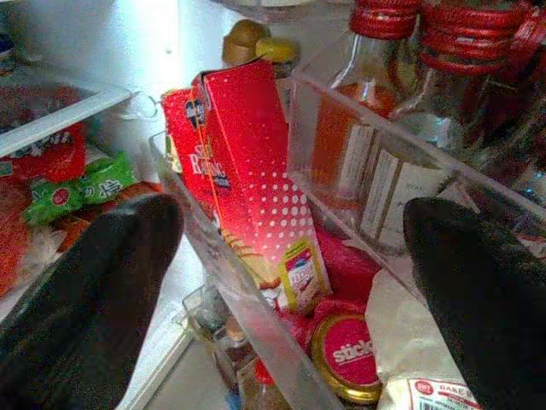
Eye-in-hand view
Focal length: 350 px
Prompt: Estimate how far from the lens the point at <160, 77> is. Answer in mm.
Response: 489 mm.

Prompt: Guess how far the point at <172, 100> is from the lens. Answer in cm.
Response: 32.0 cm.

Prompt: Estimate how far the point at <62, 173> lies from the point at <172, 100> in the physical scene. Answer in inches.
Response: 11.2 in.

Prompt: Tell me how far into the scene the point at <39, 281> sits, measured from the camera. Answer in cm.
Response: 6.2 cm.

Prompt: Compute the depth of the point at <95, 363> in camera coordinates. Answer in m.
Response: 0.061 m.

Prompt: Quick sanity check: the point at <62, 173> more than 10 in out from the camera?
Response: Yes.

